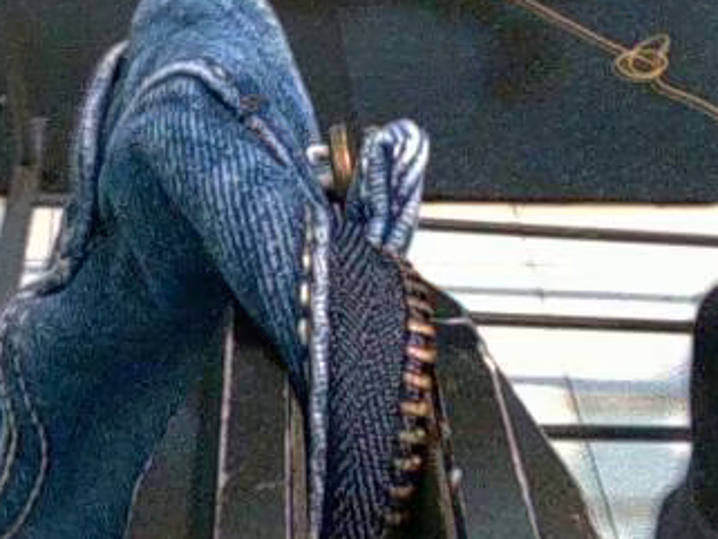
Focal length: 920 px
Checking: how far is point <356, 256> from my camera right now? Tell me briefly.

Roughly 8.6cm.

how about point <600, 448>, is it farther than 48cm from the camera
Write 1 for yes and 0 for no.

1

How far is point <86, 356> located from point <195, 508>? Tell me briefly.

Close to 5.1cm.

Which of these is closer to the viewer: point <41, 519> or point <195, 508>? Tell me briefly.

Closer: point <195, 508>

